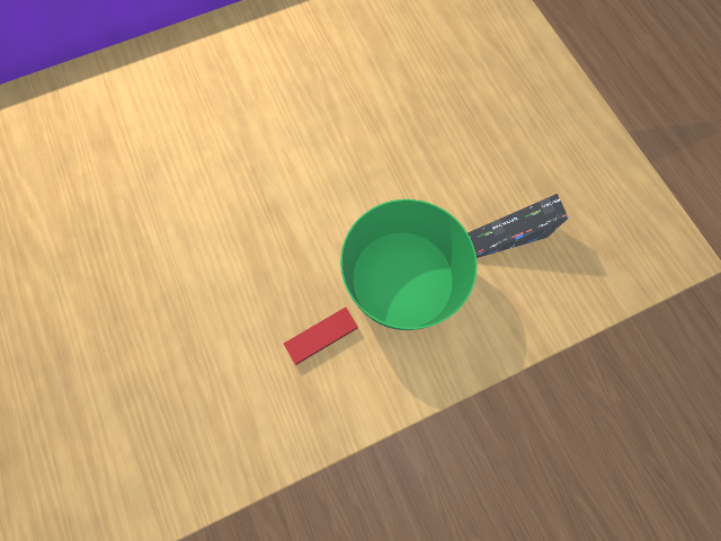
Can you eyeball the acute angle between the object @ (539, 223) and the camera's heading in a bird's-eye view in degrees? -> 73
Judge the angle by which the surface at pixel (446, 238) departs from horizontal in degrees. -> 81
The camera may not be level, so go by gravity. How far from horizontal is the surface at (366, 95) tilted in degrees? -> 0
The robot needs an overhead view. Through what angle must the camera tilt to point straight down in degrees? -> 17
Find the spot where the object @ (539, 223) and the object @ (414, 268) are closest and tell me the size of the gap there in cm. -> 2
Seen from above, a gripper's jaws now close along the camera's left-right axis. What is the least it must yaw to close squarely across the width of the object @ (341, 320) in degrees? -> 59
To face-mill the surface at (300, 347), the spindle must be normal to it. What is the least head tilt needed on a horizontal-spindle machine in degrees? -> 90
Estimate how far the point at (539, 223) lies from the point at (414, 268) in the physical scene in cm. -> 19
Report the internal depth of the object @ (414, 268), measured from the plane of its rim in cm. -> 9
